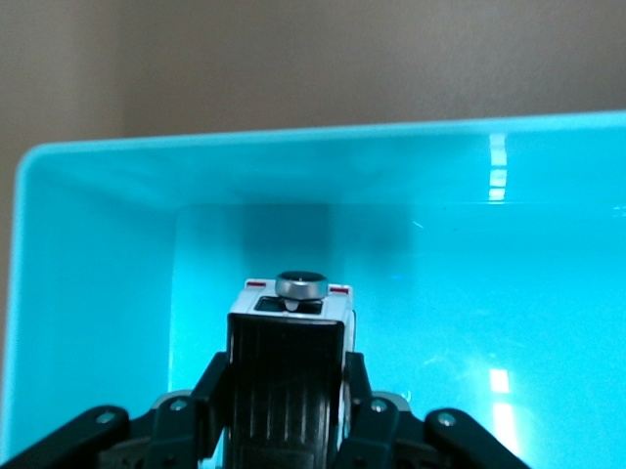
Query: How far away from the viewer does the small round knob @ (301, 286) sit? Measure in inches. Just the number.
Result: 5.9
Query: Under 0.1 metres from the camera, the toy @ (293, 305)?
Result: No.
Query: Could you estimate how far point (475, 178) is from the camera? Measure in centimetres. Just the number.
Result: 18.9
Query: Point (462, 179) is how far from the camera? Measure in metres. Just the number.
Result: 0.191
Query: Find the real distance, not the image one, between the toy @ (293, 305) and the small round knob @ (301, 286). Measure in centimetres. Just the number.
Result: 0.8
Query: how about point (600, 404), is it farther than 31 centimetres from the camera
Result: No.
